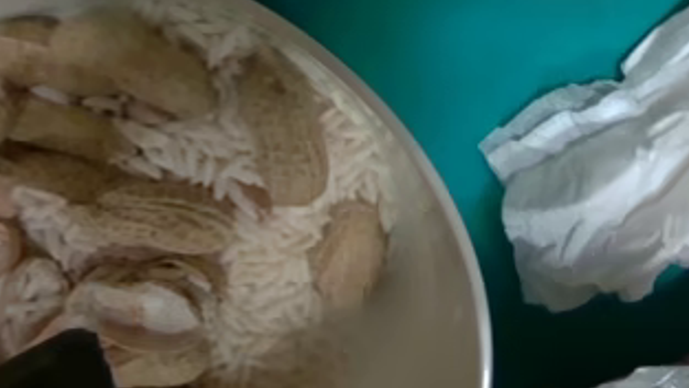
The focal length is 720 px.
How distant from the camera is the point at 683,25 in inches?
4.83

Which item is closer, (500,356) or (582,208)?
(582,208)

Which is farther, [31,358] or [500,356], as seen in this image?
[500,356]

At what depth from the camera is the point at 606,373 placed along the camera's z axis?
0.155 meters

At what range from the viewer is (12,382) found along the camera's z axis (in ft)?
0.277

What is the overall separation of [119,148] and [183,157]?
0.035 ft

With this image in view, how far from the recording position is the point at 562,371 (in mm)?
156

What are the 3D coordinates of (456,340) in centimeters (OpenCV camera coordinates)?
(1.8, 2.3, 11.3)

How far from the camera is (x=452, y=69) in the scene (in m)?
0.134

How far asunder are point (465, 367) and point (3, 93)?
0.087 metres

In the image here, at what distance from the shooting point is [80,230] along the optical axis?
14.2 cm

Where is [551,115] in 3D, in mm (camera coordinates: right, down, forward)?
(39, -15, 132)

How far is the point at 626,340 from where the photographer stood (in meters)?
0.152

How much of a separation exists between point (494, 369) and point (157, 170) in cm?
8.1

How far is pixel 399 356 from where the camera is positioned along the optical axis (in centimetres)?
13.6

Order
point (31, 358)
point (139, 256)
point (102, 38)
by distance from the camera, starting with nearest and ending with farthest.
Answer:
point (31, 358)
point (102, 38)
point (139, 256)

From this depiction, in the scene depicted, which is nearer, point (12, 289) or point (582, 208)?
point (582, 208)

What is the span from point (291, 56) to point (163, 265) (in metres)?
0.047

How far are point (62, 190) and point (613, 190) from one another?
96 mm

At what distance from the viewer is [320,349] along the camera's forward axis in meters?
0.151

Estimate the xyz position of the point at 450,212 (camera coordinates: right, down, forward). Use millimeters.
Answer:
(14, 2, 93)

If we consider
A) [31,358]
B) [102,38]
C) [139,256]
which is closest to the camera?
[31,358]

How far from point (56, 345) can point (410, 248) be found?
60 mm
